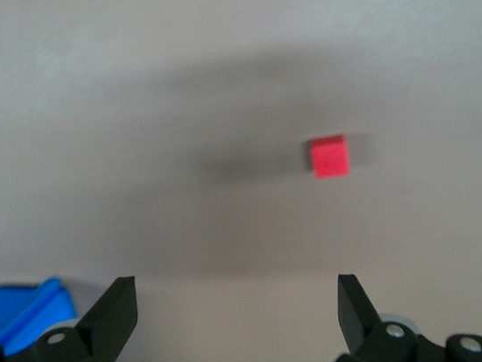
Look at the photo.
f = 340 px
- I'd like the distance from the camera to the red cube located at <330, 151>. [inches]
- 14 in, roughly.
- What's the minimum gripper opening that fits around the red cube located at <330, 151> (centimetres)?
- Best guess: 4 cm.
